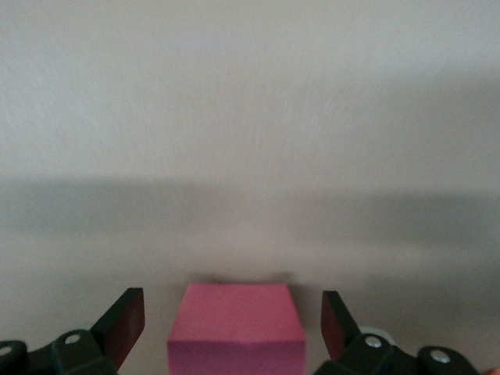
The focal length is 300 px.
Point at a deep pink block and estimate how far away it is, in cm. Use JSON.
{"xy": [233, 328], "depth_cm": 13.6}
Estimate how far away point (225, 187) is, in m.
0.174
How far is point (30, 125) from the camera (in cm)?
16.8
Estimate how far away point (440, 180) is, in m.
0.175
